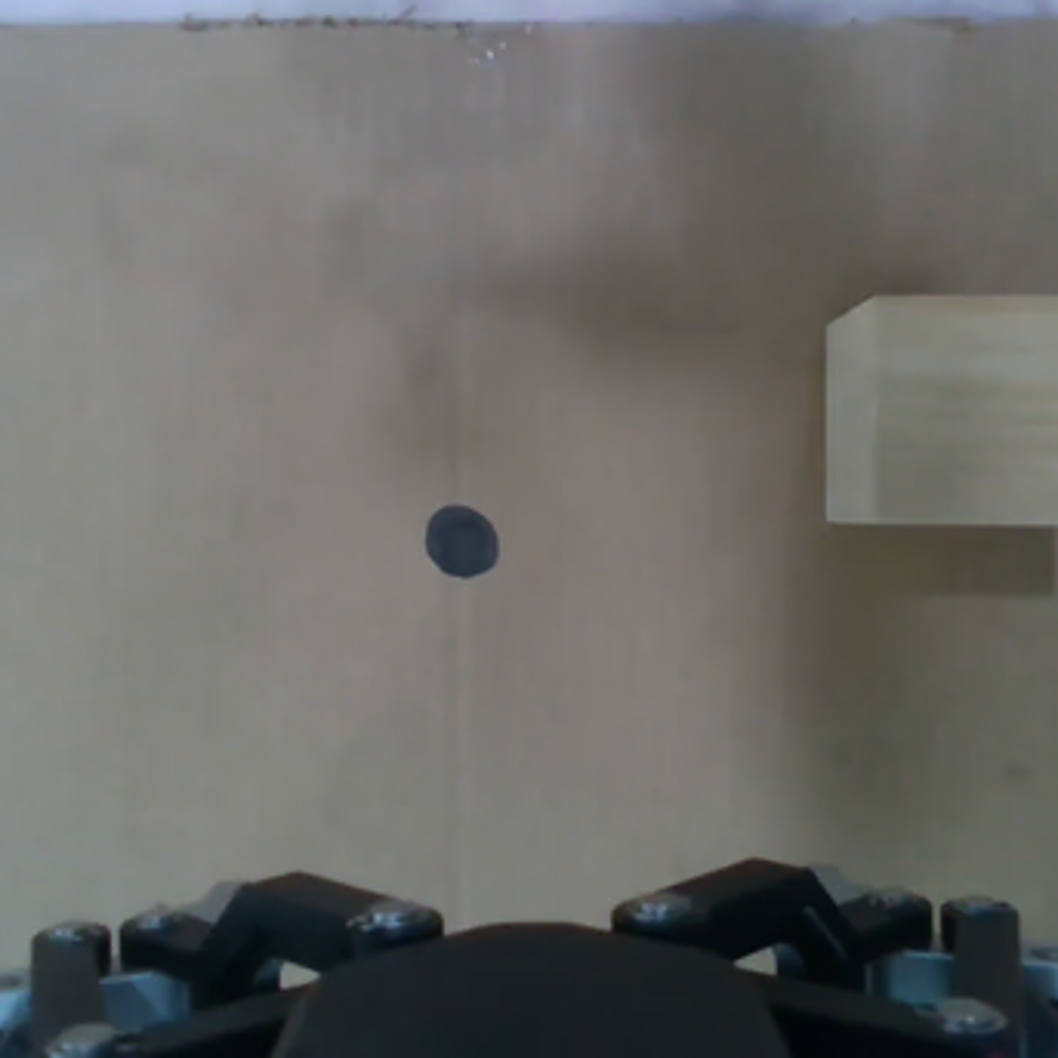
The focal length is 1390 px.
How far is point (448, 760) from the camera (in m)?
0.419
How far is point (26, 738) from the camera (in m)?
0.416
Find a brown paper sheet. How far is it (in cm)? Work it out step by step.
Pixel: (177, 300)
Edges: (609, 29), (609, 902)
Size in pixels = 902 - 29 = 873 px
Actual size: about 26.3 cm
Depth = focal length * actual size / size in pixels = 1390 * 26.3 / 873 = 41.9 cm
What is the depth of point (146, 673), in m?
0.417
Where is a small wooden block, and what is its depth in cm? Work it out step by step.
Pixel: (963, 377)
Edges: (968, 297), (968, 522)
Size in pixels = 522 - 297 = 225 px
Actual size: about 5.8 cm
Depth = focal length * actual size / size in pixels = 1390 * 5.8 / 225 = 35.8 cm
